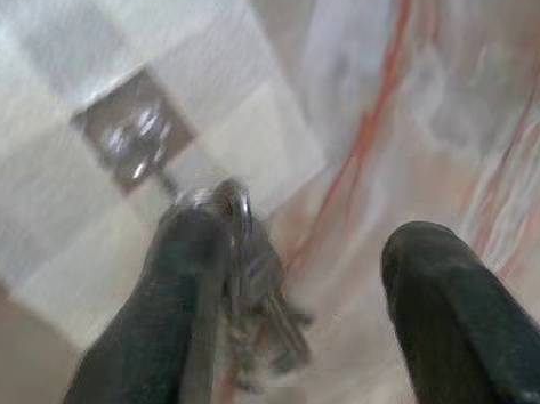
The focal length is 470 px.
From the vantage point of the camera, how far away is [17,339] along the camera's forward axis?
114 mm

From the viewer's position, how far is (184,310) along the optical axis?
0.06m

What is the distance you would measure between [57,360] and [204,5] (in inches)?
3.94

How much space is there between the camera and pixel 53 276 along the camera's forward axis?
115mm

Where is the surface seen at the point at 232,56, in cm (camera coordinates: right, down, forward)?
(-1.0, -3.9, 12.7)

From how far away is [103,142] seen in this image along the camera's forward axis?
4.37 inches

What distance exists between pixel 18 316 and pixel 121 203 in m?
0.04

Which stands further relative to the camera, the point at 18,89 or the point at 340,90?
the point at 340,90

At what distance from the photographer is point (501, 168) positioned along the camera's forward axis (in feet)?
0.97

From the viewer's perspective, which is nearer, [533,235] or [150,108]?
[150,108]

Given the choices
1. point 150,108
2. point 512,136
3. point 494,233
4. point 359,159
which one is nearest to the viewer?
point 150,108

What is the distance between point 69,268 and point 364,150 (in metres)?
0.12

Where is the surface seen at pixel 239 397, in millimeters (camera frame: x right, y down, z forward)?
(-13, 80, 187)

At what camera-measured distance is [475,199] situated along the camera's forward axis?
28.6 centimetres

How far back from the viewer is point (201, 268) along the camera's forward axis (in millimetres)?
82

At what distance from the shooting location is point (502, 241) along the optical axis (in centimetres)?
35.9

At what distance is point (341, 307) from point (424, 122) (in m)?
0.09

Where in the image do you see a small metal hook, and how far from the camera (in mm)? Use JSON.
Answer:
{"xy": [135, 137], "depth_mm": 116}
